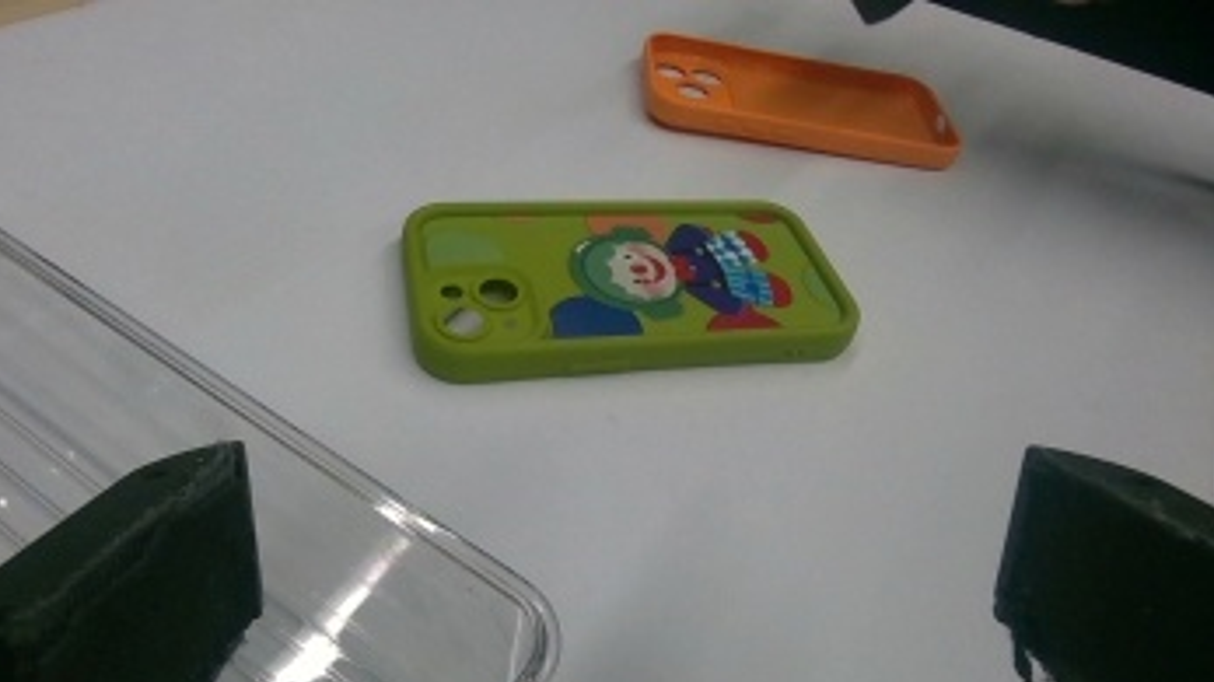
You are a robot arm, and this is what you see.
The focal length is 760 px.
[INFO] real length of the green case at 600,288: 15 centimeters
[INFO] closer to camera (the green case at 600,288 vs the orange case at 736,92): the green case
